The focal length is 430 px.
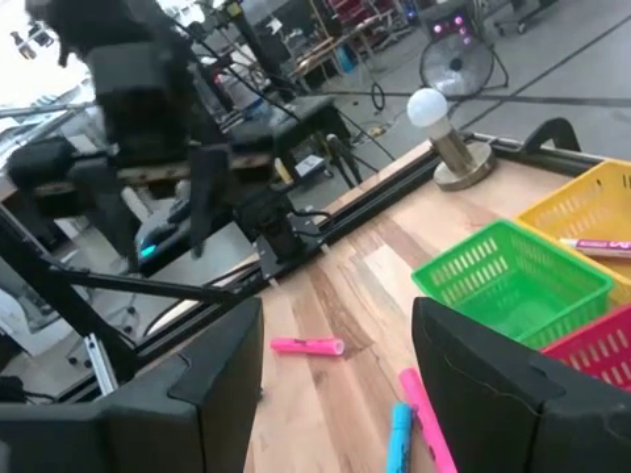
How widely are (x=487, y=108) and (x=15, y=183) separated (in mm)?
3476

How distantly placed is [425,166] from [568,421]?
0.744 metres

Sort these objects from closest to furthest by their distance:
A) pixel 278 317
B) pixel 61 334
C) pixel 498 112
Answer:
pixel 278 317 < pixel 498 112 < pixel 61 334

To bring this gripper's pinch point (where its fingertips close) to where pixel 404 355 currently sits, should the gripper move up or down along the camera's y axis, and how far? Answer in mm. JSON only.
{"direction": "down", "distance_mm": 105}

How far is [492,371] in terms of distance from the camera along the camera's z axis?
7.1 centimetres

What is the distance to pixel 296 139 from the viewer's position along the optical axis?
3.956 feet

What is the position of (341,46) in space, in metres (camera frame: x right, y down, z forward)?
(0.278, -2.090, 4.700)

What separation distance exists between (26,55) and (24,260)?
4024 millimetres

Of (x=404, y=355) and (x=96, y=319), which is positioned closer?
(x=404, y=355)

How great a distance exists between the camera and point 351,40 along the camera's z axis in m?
4.693

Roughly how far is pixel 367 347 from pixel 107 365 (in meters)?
0.471

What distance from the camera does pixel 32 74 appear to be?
12.185ft

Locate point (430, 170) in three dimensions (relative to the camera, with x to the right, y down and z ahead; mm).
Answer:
(199, -115, 749)

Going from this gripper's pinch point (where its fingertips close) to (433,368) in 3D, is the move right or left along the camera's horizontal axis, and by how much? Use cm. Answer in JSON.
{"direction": "right", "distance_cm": 2.0}

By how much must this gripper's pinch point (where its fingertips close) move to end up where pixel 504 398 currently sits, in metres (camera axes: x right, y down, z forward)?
(0.024, 0.007, -0.042)

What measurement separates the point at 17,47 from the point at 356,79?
3.356m

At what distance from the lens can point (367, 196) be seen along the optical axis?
78.3cm

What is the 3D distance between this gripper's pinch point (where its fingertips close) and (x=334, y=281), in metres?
0.540

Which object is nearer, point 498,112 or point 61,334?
point 498,112

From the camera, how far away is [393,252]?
62.3 cm

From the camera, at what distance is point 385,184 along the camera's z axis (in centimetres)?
78.6

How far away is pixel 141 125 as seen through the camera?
29.6cm

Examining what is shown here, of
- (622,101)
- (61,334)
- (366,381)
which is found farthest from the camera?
(61,334)

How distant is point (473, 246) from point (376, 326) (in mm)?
145

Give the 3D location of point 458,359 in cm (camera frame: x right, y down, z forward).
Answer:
(2.7, 2.3, 8.2)

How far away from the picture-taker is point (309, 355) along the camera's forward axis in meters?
0.531

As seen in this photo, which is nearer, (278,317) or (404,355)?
(404,355)
